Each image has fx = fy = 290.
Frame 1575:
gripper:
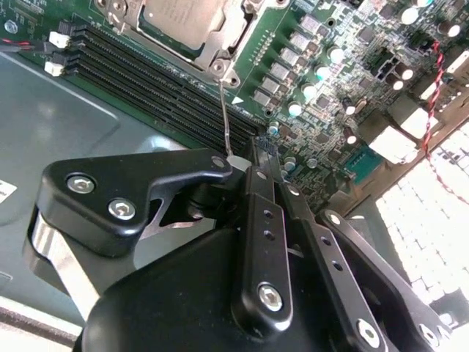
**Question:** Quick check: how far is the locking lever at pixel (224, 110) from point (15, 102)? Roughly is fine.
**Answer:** 0.13 metres

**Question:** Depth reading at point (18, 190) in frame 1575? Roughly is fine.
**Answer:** 0.14 metres

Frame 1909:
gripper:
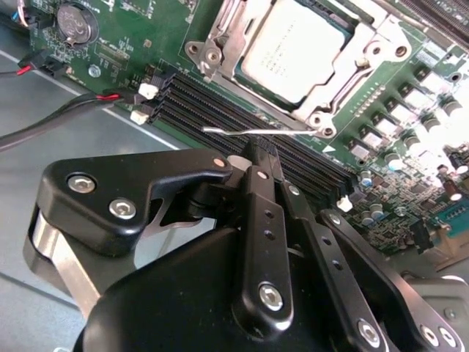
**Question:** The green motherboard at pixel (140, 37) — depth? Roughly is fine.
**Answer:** 0.17 metres

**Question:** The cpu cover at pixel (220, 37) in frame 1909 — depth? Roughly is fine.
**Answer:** 0.15 metres

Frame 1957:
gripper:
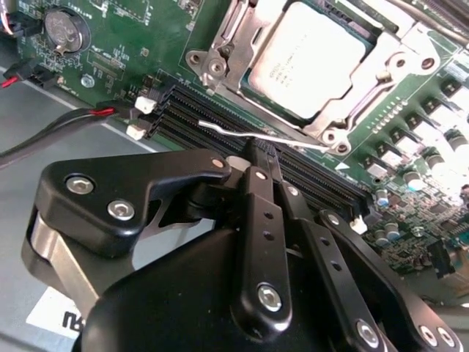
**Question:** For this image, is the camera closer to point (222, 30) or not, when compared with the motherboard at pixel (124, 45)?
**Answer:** yes

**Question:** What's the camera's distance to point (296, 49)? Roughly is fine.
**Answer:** 0.13 metres

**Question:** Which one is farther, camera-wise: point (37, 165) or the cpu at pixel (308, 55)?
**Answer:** point (37, 165)

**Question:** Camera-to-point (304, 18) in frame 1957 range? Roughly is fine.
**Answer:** 0.12 metres

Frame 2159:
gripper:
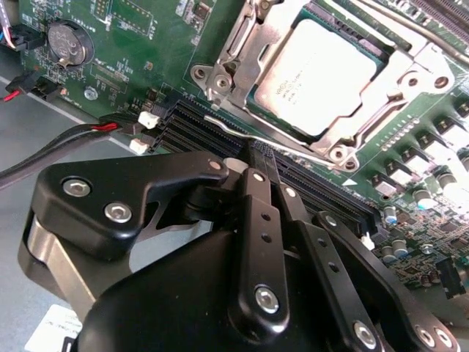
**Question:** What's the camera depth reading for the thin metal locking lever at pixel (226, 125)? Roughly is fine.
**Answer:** 0.16 metres

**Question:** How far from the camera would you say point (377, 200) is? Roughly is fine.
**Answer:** 0.17 metres

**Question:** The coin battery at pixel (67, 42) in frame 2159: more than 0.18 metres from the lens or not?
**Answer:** no

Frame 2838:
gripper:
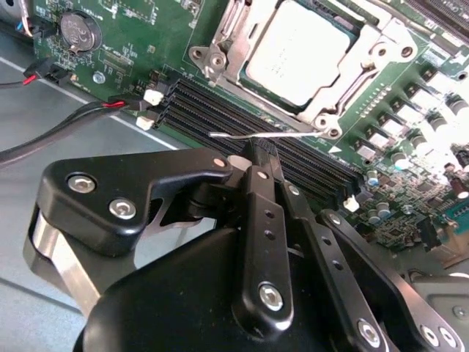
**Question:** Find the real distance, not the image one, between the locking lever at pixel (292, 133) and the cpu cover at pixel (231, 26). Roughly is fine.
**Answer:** 0.07 metres

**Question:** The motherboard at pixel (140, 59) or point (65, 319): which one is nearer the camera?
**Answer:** point (65, 319)

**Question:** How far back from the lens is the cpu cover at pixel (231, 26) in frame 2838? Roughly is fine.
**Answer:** 0.15 metres

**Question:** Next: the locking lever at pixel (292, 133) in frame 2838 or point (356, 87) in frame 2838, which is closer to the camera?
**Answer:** point (356, 87) in frame 2838

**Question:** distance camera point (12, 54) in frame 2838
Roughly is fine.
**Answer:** 0.19 metres

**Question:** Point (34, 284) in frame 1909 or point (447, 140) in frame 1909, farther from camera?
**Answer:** point (447, 140) in frame 1909

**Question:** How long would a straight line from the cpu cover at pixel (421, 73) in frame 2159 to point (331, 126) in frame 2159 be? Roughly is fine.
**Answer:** 0.04 metres

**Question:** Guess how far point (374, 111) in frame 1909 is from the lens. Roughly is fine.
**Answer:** 0.17 metres

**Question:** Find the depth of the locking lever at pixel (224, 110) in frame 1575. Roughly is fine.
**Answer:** 0.20 metres

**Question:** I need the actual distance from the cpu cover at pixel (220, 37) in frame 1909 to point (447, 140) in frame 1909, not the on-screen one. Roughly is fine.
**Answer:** 0.14 metres

